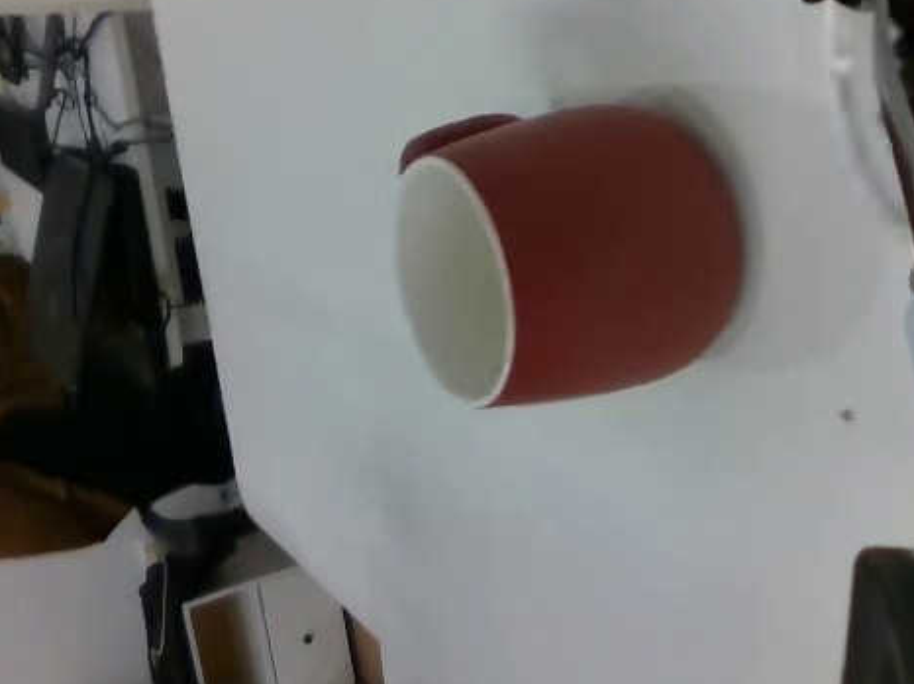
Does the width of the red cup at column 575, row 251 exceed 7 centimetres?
yep

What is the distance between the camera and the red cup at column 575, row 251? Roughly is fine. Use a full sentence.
The picture puts the red cup at column 575, row 251 at a depth of 34 centimetres.

